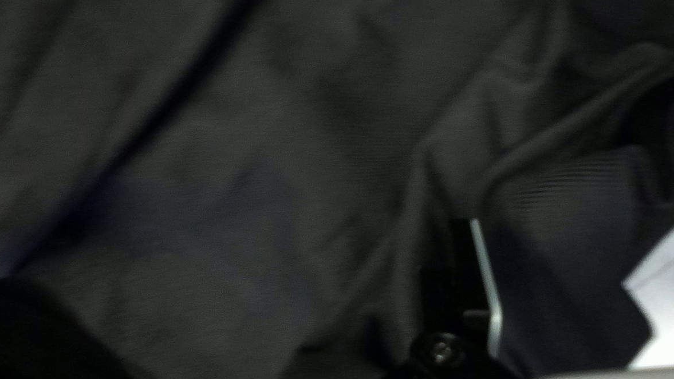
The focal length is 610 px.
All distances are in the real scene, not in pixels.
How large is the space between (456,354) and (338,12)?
10.2 cm

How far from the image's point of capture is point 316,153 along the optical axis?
0.169 m

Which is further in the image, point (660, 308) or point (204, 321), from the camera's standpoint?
point (660, 308)

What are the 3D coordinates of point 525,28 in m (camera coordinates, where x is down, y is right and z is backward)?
(-0.046, 0.054, -0.171)

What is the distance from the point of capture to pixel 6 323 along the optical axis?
171 millimetres

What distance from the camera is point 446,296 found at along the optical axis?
12.1 cm

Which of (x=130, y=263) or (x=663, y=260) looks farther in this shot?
(x=663, y=260)

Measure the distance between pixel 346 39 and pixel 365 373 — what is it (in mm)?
93

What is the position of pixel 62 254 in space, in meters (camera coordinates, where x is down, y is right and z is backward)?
(0.019, -0.076, -0.177)

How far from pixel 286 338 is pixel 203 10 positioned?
0.310 feet

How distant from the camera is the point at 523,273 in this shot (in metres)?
0.167

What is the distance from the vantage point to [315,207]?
17.3 centimetres

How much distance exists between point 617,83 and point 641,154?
22mm

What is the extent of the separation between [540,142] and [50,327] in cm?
14.8

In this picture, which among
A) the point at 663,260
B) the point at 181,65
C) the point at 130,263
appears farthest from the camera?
the point at 663,260

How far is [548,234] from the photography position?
0.166m

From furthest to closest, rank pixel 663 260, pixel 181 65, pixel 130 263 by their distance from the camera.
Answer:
pixel 663 260
pixel 130 263
pixel 181 65

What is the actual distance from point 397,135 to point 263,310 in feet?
0.215

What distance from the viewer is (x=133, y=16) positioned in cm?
15.6

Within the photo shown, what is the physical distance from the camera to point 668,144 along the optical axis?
0.550ft

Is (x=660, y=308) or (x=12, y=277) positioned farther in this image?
(x=660, y=308)

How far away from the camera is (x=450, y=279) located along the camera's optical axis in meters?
0.127

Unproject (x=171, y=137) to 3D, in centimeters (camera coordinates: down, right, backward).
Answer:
(-1.3, -4.3, -16.6)
